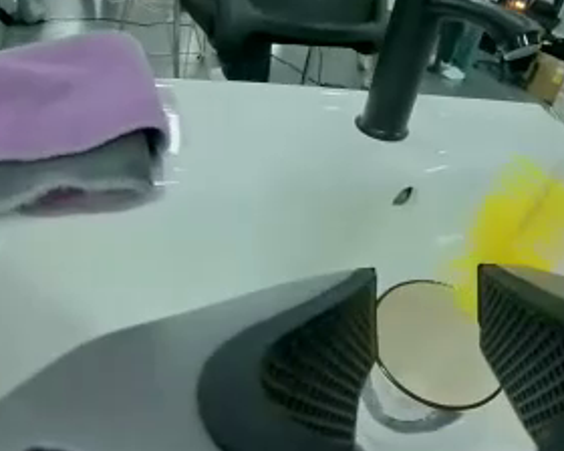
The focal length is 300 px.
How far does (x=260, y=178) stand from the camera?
0.636 ft

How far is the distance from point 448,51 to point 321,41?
210.7 centimetres

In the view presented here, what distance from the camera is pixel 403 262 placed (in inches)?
6.67

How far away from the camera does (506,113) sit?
0.998ft

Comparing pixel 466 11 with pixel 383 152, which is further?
pixel 383 152

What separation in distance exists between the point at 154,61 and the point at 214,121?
4.862 ft

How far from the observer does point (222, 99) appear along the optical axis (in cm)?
23.8

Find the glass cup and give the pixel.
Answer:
[426, 367]

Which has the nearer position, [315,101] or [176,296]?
[176,296]

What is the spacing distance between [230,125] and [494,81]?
311.4 cm

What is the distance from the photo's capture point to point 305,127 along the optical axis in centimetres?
23.1

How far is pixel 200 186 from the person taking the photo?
0.18 meters

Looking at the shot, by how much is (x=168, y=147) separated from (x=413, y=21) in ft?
0.59

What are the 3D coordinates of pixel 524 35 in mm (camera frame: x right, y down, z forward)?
(124, -99, 104)

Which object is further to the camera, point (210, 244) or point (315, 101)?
point (315, 101)

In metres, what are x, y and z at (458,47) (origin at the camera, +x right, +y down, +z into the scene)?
(1.393, -1.477, 1.951)

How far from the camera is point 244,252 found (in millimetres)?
163

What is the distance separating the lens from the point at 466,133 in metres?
0.26
